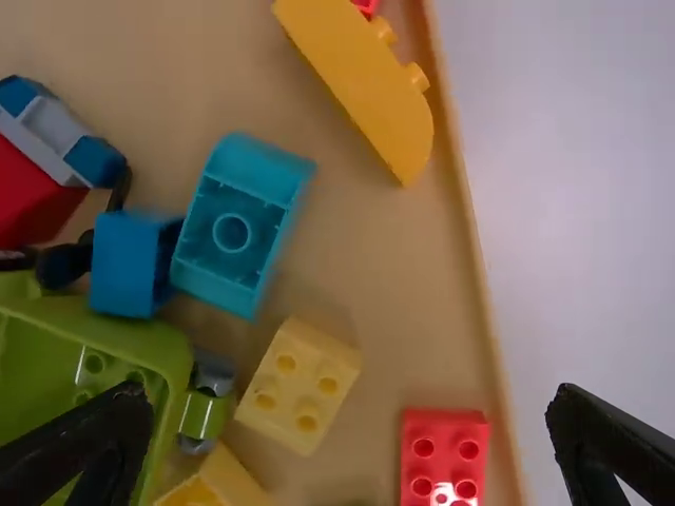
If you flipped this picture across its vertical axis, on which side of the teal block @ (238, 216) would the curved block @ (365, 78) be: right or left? Left
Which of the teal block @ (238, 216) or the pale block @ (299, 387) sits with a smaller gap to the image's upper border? The teal block
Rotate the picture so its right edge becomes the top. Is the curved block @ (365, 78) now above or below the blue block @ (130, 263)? Above
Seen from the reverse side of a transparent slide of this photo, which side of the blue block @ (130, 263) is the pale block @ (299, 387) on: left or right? Left
